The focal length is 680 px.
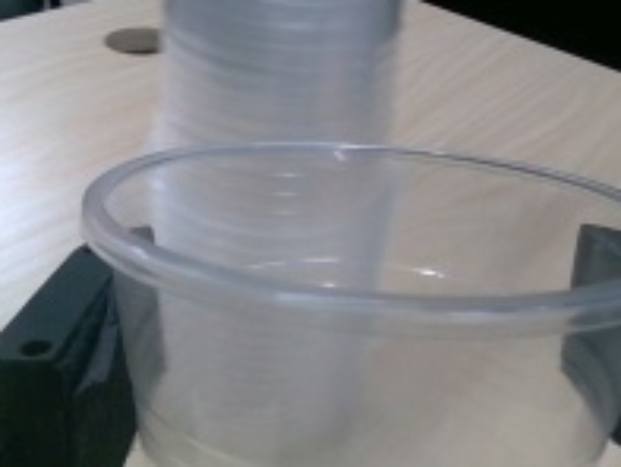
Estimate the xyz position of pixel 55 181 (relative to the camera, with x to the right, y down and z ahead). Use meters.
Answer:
(-0.123, -0.025, 0.325)

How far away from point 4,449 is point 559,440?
2.21 inches

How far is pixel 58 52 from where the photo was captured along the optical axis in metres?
0.440

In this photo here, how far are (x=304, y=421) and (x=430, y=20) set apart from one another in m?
0.542

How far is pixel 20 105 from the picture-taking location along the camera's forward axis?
380mm

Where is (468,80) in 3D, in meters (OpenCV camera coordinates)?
(0.108, -0.106, 0.473)

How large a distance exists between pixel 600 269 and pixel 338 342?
0.169 ft

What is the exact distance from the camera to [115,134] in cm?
36.6

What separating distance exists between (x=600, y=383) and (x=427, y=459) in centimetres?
2.0

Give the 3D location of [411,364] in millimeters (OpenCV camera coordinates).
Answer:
(9, 12, 61)

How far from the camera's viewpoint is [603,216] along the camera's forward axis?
9.5 cm

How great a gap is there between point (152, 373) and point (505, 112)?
0.404 meters

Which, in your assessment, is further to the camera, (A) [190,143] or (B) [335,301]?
(A) [190,143]

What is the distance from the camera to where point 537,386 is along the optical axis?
65 mm

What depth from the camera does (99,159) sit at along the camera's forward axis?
344 mm

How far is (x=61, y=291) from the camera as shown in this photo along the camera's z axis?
7.9cm

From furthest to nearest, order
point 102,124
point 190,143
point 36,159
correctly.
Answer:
point 102,124
point 36,159
point 190,143

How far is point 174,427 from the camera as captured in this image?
2.88 inches

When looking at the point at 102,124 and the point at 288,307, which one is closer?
the point at 288,307

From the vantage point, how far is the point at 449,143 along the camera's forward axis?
399 millimetres

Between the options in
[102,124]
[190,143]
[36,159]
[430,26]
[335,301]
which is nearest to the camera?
[335,301]

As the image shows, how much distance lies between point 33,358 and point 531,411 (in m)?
0.049

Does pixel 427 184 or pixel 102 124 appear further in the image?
pixel 102 124
